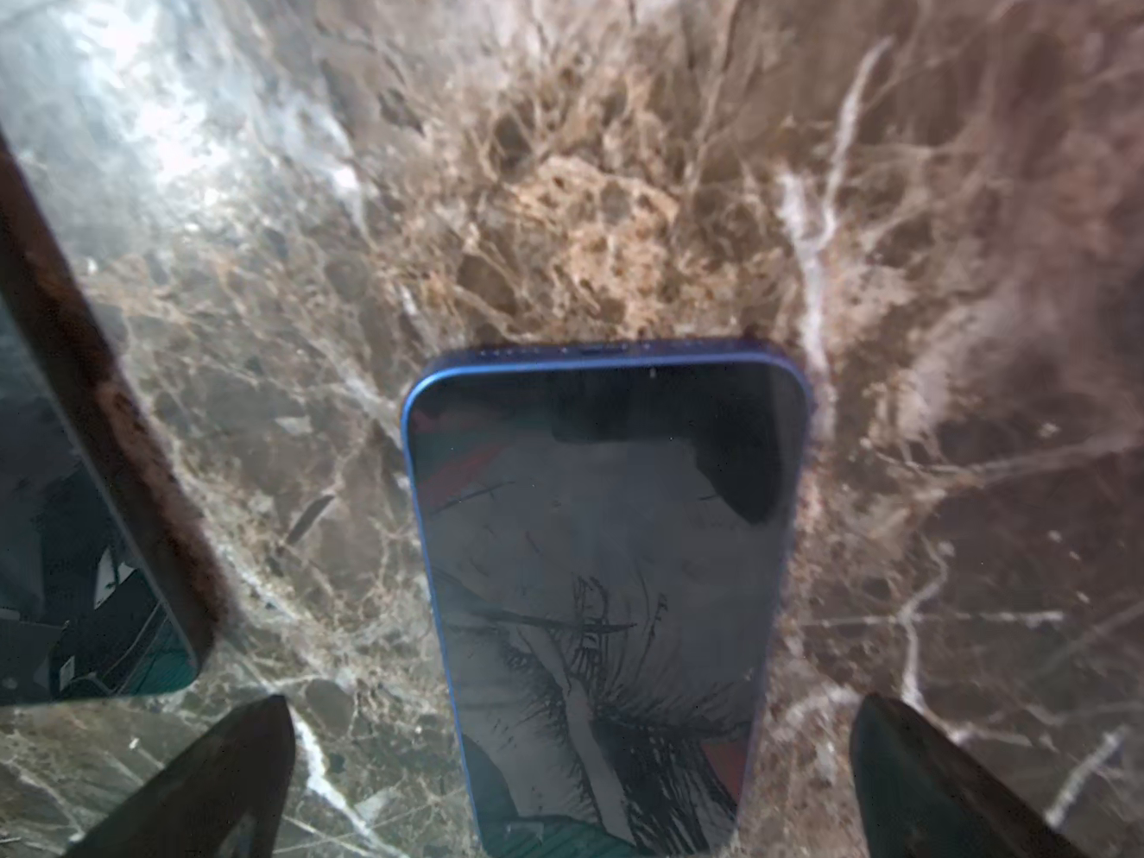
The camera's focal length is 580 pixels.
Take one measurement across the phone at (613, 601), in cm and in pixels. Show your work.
Actual size ≈ 7.4 cm
Endpoints: (434, 611), (778, 593)
Size in the image = √((778 − 434)² + (611 − 593)²) = 344 px
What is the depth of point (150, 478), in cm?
11.5
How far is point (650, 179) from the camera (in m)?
0.089
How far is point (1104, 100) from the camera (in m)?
0.084
